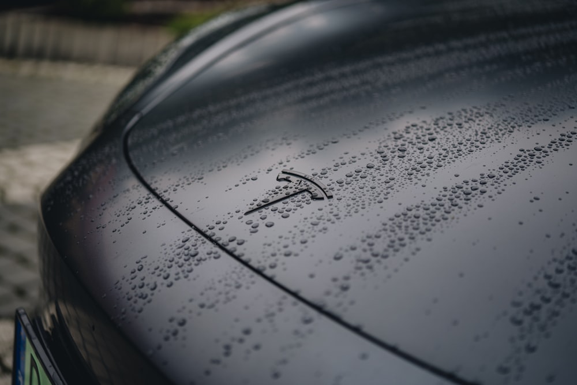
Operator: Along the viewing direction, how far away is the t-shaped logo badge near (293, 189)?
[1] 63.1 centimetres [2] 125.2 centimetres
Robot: 1
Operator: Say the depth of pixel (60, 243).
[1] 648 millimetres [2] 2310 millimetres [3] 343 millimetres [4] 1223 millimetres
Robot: 1
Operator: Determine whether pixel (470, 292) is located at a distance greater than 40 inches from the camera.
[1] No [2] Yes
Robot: 1
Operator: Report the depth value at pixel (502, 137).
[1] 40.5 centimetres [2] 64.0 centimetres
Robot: 2
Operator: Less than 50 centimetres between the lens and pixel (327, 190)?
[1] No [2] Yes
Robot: 1
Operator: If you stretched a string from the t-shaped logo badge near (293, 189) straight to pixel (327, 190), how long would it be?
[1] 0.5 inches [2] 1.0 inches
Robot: 2
